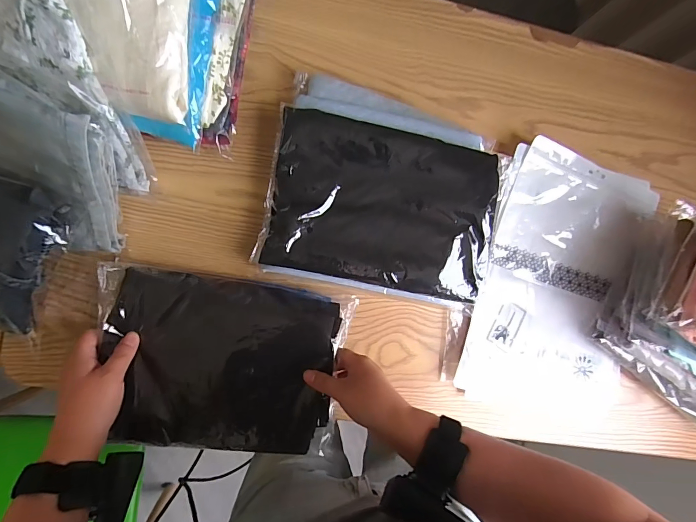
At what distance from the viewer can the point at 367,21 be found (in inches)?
19.83

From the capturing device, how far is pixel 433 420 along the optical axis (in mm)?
356

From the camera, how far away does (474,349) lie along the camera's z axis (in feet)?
1.662

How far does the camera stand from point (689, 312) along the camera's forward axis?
0.428m

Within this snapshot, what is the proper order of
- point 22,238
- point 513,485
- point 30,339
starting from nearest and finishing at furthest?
point 513,485 → point 22,238 → point 30,339

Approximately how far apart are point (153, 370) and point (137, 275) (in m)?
0.106

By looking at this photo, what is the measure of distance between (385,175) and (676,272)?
14.43 inches

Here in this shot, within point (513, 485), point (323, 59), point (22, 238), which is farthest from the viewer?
point (323, 59)

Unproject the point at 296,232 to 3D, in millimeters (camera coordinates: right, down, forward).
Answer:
(-60, -33, 438)

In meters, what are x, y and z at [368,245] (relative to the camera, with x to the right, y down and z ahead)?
(0.024, -0.018, 0.453)

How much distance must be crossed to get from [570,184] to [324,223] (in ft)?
1.166

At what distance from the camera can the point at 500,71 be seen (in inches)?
20.86

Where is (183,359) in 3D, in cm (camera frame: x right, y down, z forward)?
(-18.1, 10.9, 41.2)

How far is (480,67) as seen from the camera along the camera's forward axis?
52.4cm

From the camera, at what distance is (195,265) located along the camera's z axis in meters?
0.477

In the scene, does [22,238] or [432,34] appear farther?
[432,34]

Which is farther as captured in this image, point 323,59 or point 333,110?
point 323,59

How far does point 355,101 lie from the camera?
0.459 meters

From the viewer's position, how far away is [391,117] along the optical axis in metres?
0.458

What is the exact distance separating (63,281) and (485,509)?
19.94 inches

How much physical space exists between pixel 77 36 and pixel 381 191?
0.313 metres

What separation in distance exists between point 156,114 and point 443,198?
0.317 metres

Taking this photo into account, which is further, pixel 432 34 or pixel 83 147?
pixel 432 34
